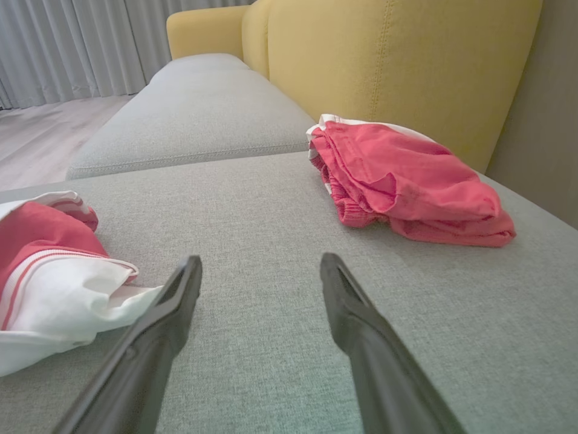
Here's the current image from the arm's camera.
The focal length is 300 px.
Which side of the image, left or right, is farther from the garment located at (399,183)? -> left
If the yellow backrest located at (410,62) were slid straight up to the top edge of the photo, would it still be in the right half? -> yes
